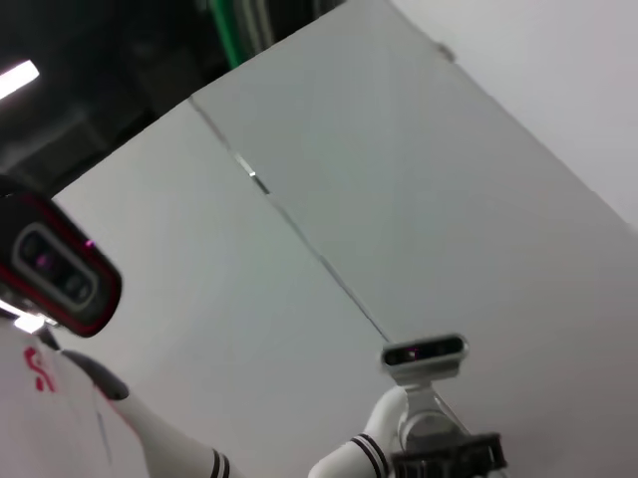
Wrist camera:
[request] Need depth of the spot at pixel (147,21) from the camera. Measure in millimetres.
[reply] 2052 mm
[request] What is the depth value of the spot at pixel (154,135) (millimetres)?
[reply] 1041 mm
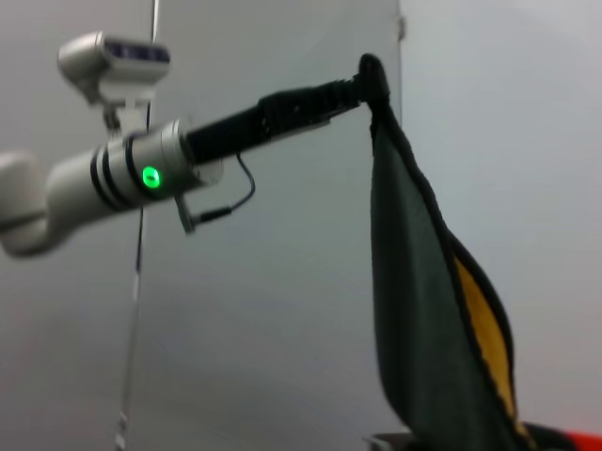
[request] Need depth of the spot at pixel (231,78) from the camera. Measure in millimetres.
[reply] 842 mm
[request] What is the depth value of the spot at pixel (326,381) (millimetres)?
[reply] 809 mm
